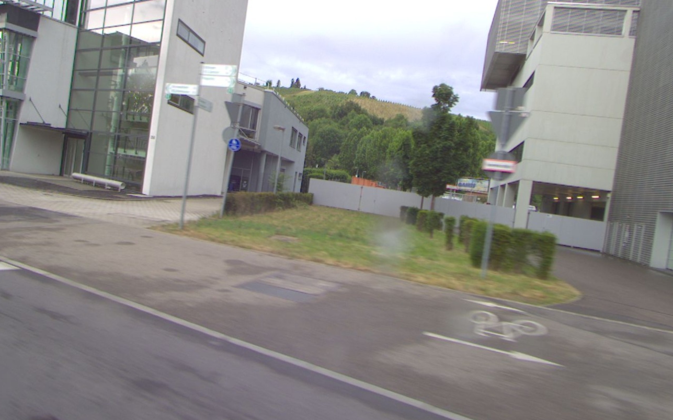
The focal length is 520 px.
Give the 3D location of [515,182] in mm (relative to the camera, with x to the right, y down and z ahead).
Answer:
(14672, -2240, 44032)

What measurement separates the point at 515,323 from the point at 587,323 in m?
1.27

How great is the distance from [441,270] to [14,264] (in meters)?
7.88

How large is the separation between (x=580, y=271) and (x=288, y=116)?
38.1 meters

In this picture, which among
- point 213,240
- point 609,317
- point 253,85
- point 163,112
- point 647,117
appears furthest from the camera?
point 253,85

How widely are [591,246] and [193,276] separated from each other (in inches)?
1454

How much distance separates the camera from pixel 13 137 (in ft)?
94.3

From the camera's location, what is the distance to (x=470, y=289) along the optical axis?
30.2 feet

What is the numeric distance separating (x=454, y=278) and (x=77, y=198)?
14.7 metres

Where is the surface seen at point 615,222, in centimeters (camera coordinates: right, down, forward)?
(1887, 81, 3679)

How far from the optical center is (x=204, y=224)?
14886 mm

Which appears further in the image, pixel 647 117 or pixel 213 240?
pixel 647 117

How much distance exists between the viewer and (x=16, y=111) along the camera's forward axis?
1132 inches

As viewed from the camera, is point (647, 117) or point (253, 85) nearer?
point (647, 117)

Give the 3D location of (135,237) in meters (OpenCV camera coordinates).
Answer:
(-4.20, 0.57, 10.47)

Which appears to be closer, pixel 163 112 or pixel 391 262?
pixel 391 262

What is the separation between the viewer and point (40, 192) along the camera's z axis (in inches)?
727

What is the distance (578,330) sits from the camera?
291 inches

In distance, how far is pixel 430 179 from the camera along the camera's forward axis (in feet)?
106

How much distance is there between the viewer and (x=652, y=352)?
674cm

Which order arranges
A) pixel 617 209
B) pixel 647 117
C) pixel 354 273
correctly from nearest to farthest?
pixel 354 273 < pixel 647 117 < pixel 617 209

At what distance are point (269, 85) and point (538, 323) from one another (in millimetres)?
41113

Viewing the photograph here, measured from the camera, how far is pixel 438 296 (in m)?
8.49
